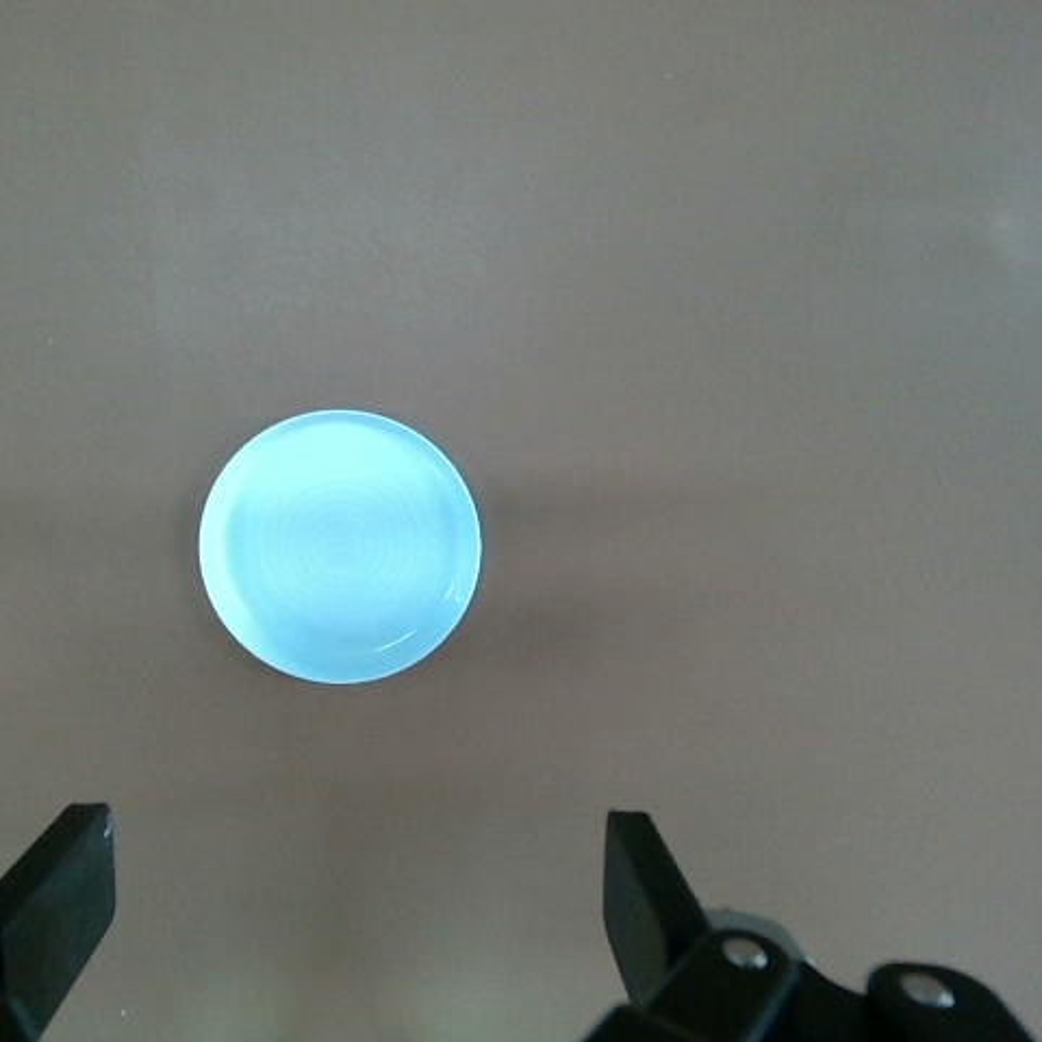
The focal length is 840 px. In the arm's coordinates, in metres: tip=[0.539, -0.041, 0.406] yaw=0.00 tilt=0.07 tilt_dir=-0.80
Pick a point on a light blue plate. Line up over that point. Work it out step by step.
Light blue plate: at (341, 522)
Where the gripper would land: (369, 513)
Gap right in the picture ≈ -0.019 m
Gap up in the picture ≈ -0.005 m
Picture right, in the arm's axes = (cos(yaw), sin(yaw)) = (cos(0.00), sin(0.00)) = (1.000, 0.000)
Picture up, in the arm's axes = (-sin(yaw), cos(yaw)) = (0.000, 1.000)
Move = gap right × picture right + gap up × picture up = -0.019 × (1.000, 0.000) + (-0.005) × (0.000, 1.000) = (-0.019, -0.005) m
Goal = tip + move = (0.539, -0.041) + (-0.019, -0.005) = (0.520, -0.046) m
Distance to move = √((-0.019)² + (-0.005)²) = 0.01965 m
Lined up to begin with (within 0.02 m)? 0.01965 < 0.02, so yes
